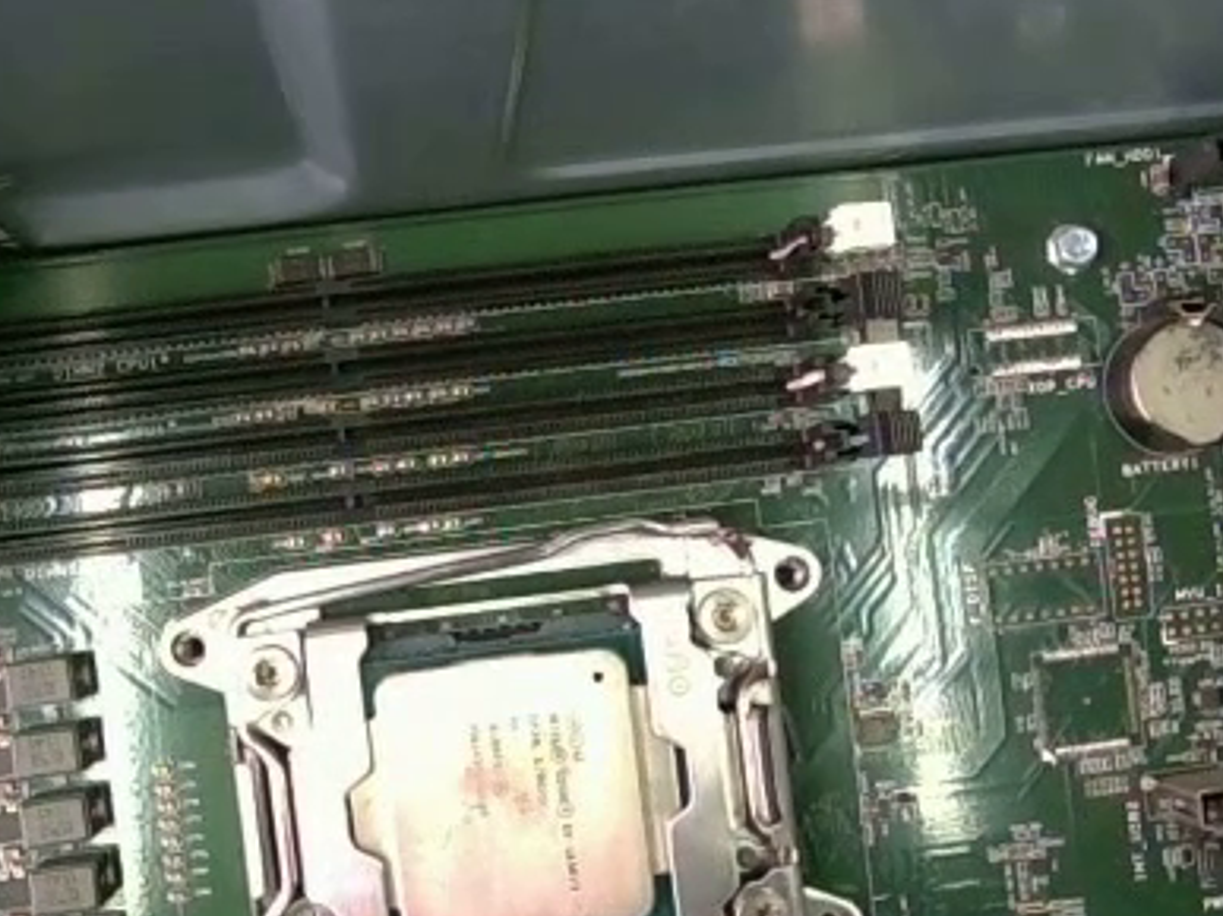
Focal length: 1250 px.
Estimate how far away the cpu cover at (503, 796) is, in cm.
19.0
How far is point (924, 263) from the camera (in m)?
0.199
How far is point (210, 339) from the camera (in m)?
0.192
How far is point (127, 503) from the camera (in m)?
0.191
